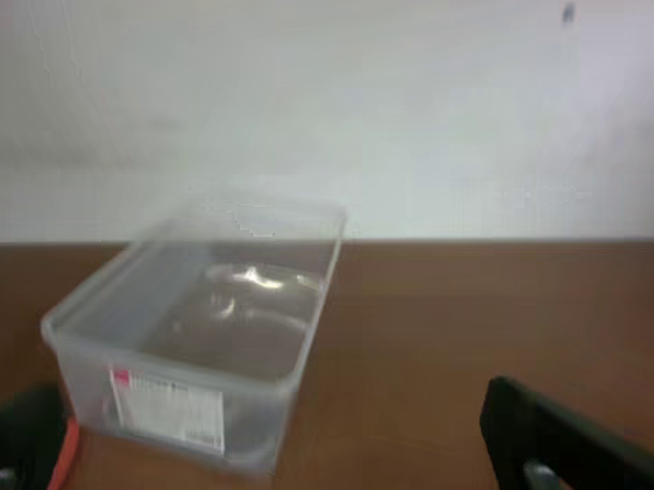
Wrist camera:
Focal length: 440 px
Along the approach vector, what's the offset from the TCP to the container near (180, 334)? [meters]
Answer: 0.298 m
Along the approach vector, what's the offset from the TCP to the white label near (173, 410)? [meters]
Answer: 0.144 m
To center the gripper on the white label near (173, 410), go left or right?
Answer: left
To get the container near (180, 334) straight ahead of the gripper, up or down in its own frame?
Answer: down
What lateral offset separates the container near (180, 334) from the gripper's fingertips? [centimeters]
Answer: 9.9 cm left
